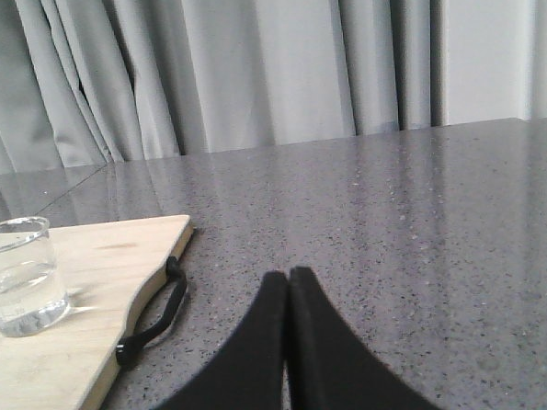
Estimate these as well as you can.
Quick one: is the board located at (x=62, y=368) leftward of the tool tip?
Yes.
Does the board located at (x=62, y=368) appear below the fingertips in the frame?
Yes.
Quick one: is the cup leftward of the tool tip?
Yes.
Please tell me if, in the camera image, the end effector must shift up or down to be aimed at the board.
Down.
